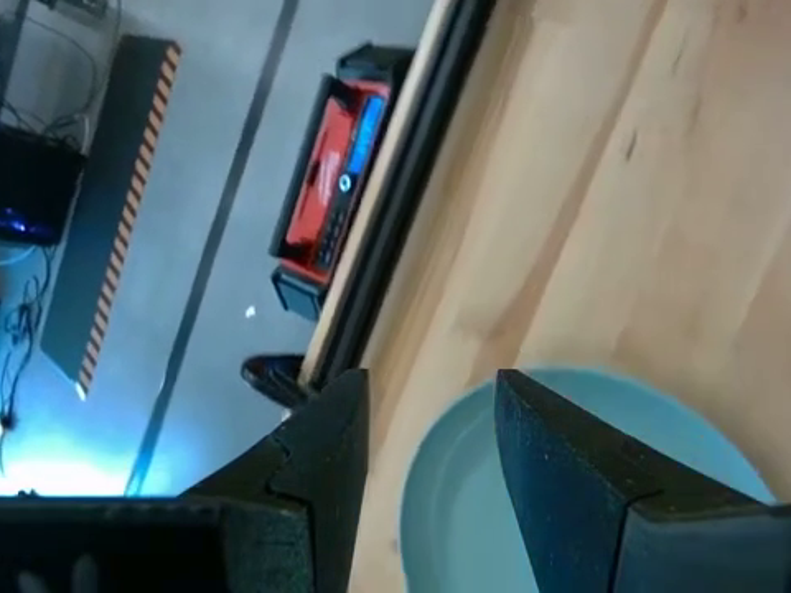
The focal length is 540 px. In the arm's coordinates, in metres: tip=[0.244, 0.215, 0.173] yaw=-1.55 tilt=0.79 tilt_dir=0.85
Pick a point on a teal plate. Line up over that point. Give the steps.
Teal plate: at (462, 541)
Where the gripper would land: (632, 388)
Error right in the picture ≈ -0.099 m
Error up in the picture ≈ -0.085 m
Picture right, in the arm's axes = (cos(yaw), sin(yaw)) = (cos(-1.55), sin(-1.55)) = (0.021, -1.000)
Picture up, in the arm's axes = (-sin(yaw), cos(yaw)) = (1.000, 0.021)
Move = error right × picture right + error up × picture up = -0.099 × (0.021, -1.000) + (-0.085) × (1.000, 0.021) = (-0.087, 0.097) m
Goal = tip + move = (0.244, 0.215) + (-0.087, 0.097) = (0.157, 0.312) m
Distance to move = √((-0.087)² + 0.097²) = 0.130 m
Lined up already (within 0.02 m)? 0.130 ≥ 0.02, so no
